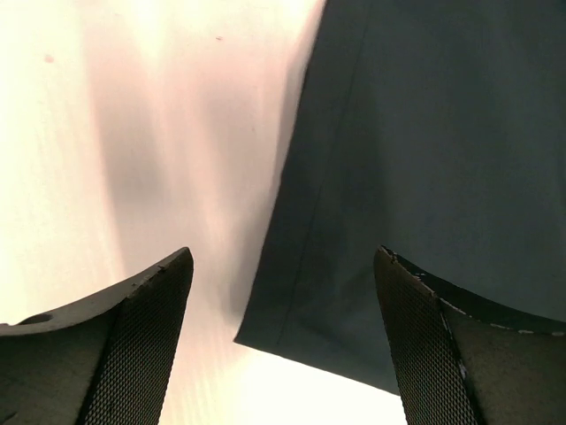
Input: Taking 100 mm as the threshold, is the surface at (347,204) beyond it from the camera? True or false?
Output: true
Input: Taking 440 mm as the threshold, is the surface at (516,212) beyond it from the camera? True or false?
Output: false
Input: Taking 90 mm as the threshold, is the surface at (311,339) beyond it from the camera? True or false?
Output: true
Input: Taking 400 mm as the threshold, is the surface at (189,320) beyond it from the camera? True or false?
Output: false
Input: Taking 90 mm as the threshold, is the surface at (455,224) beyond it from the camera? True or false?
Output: true
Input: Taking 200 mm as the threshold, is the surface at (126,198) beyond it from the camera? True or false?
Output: false
